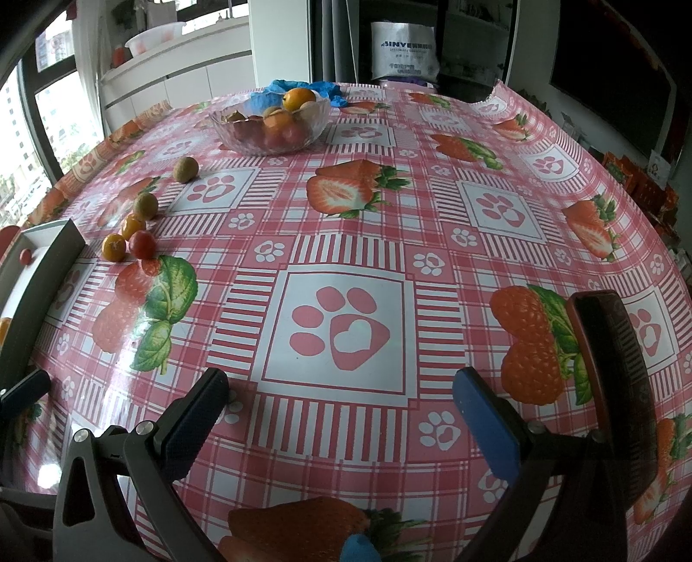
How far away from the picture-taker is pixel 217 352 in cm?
12.0

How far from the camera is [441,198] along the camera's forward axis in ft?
0.625

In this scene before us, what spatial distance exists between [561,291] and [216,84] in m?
1.590

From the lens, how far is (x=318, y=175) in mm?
207

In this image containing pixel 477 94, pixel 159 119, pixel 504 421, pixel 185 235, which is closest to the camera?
pixel 504 421

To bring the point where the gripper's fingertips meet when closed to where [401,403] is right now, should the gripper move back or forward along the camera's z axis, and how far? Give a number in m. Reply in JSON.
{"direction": "back", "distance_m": 0.023}

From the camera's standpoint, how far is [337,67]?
83.8 centimetres

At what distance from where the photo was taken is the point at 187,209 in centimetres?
18.9

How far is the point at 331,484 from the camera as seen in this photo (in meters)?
0.087

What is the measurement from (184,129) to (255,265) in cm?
40.1

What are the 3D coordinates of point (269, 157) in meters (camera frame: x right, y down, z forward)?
(-0.070, -0.138, 0.233)

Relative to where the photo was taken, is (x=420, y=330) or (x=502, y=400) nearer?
(x=502, y=400)

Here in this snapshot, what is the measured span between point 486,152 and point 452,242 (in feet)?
0.660

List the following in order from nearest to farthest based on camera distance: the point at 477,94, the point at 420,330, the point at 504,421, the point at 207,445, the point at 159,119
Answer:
the point at 504,421
the point at 207,445
the point at 420,330
the point at 159,119
the point at 477,94

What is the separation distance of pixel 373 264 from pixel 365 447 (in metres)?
0.097

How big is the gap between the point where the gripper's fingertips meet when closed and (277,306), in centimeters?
4.6

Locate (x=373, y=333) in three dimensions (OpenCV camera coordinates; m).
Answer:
(0.016, 0.018, 0.125)

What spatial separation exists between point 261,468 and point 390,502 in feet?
0.180

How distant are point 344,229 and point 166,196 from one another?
0.184m

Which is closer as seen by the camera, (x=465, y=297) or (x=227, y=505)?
(x=227, y=505)

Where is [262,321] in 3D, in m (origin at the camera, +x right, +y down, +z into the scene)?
(-0.039, 0.013, 0.130)

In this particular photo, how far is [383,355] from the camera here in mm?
119

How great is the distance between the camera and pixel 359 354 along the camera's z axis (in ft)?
0.391

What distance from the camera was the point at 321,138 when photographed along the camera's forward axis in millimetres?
256

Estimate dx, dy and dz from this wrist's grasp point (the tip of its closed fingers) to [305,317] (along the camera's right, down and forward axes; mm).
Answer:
(-18, -26, 1)

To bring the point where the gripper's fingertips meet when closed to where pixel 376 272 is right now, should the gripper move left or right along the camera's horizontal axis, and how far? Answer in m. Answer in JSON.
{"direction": "right", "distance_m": 0.020}

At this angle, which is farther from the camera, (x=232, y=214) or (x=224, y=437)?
(x=232, y=214)
